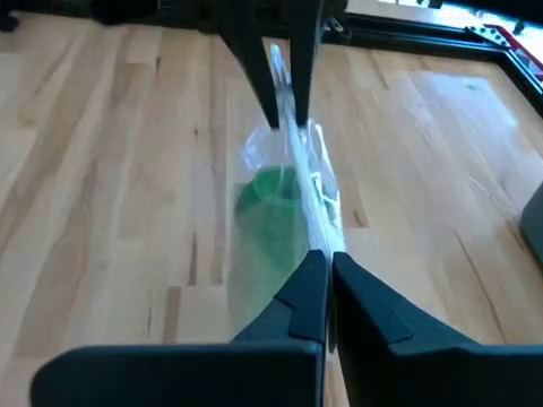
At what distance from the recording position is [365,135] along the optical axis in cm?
41.8

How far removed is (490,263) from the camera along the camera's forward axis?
0.32 meters

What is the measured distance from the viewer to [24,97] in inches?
15.23

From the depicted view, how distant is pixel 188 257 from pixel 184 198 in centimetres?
6.0

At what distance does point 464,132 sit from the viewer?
44.7 cm

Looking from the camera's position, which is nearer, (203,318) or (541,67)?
(203,318)

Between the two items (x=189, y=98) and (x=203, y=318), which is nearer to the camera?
(x=203, y=318)

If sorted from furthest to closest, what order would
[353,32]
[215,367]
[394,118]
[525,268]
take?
[353,32]
[394,118]
[525,268]
[215,367]

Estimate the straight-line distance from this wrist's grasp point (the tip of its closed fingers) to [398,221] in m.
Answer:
0.26

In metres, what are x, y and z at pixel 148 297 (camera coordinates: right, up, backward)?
(-0.088, -0.068, -0.269)

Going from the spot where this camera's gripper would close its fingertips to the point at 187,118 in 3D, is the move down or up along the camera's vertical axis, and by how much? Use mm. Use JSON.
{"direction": "up", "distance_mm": 110}

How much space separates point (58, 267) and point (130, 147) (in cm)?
13.3

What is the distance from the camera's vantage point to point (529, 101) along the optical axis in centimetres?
51.7

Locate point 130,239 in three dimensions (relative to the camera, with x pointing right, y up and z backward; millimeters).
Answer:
(-111, -28, -298)

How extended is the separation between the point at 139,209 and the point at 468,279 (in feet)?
0.96

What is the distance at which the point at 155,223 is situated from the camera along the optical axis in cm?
31.0

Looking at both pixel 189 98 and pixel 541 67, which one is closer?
pixel 189 98

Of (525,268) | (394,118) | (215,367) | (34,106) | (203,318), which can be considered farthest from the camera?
(394,118)

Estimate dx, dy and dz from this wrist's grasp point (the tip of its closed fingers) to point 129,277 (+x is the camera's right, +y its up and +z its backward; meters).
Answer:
(-0.122, -0.036, -0.169)

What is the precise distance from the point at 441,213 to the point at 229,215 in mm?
210

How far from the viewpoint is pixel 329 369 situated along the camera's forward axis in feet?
0.82

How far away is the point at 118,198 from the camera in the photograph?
1.053ft

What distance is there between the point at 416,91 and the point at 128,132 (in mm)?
374

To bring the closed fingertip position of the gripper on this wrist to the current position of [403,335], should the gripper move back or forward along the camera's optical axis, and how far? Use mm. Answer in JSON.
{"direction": "back", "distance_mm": 49}

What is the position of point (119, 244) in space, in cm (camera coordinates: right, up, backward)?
(-11.8, -3.2, -29.4)

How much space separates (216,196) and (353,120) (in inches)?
7.85

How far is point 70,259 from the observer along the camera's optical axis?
281 millimetres
